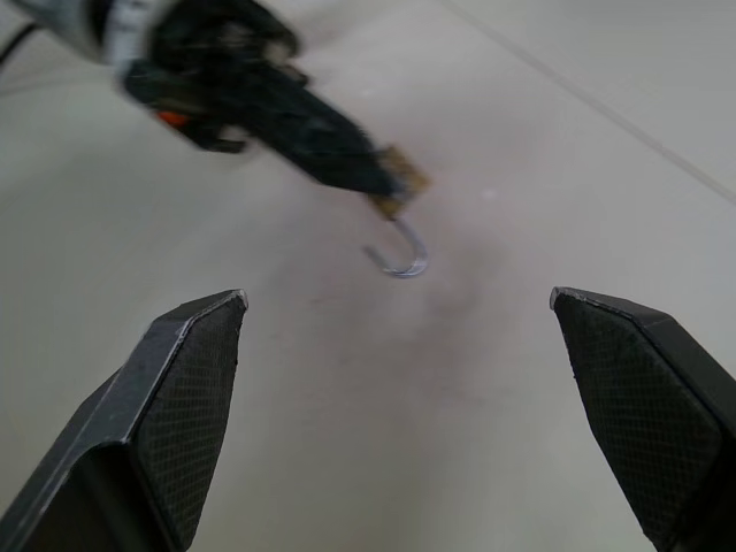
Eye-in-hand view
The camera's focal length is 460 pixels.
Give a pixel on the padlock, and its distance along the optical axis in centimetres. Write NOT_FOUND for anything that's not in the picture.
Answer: (397, 185), 17.1 centimetres
